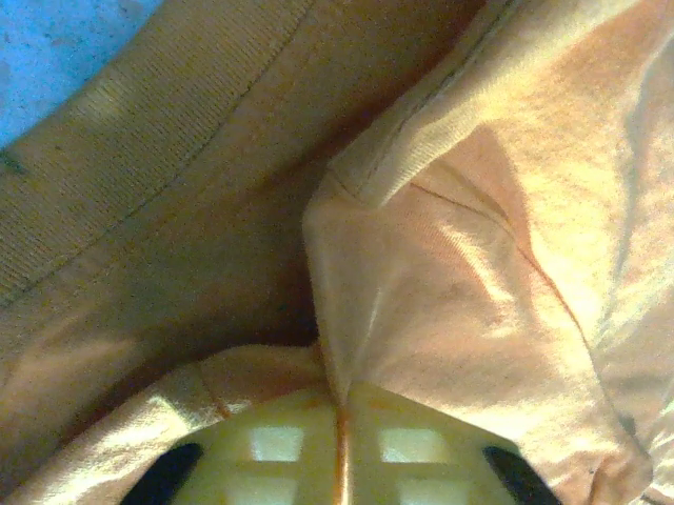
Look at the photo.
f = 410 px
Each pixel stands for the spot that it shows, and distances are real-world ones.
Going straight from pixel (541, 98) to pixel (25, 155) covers 11 cm.
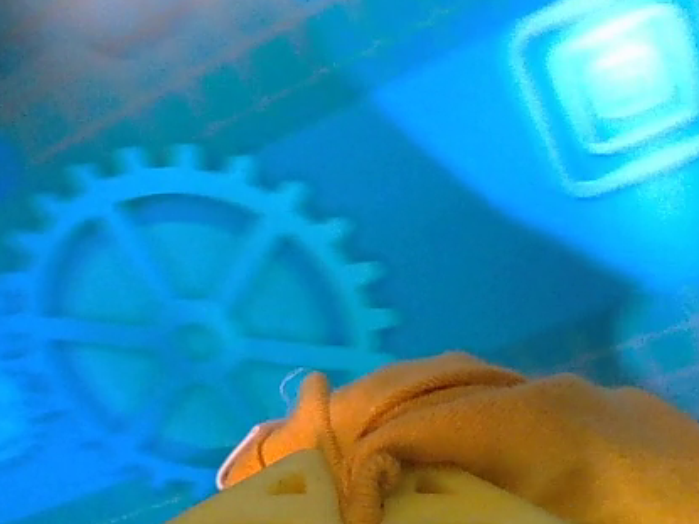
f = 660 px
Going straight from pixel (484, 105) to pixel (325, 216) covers 12 cm.
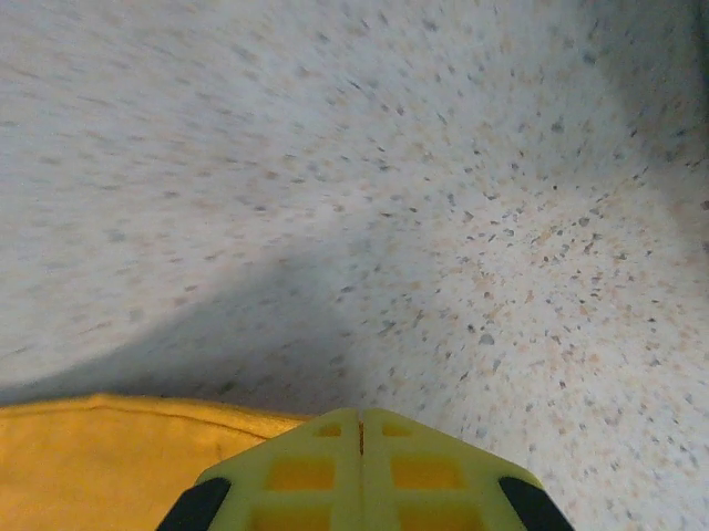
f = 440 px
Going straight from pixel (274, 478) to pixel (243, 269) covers 11 cm.
